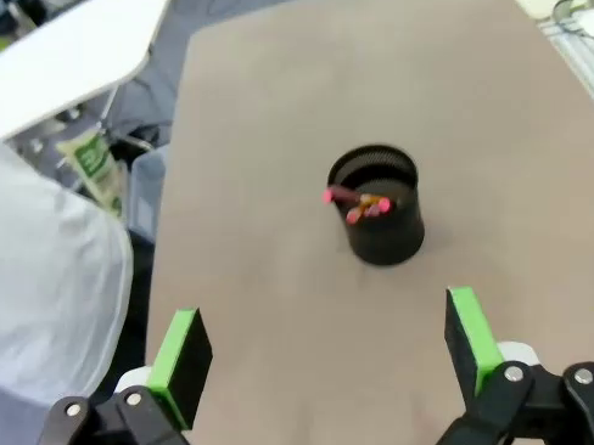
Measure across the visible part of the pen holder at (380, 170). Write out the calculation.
True size ≈ 12.1 cm
Edge pixels: (362, 148), (400, 262)
Size in the image = √((400 - 362)² + (262 - 148)²) = 120 px
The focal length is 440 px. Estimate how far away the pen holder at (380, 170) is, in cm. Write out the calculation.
Depth = focal length × true size / size in the image = 440 × 12.1 / 120 = 44.4 cm
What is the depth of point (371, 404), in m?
0.368
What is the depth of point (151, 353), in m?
0.451
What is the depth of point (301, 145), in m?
0.575
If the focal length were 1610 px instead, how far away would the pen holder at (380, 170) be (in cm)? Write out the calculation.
Depth = focal length × true size / size in the image = 1610 × 12.1 / 120 = 162.3 cm
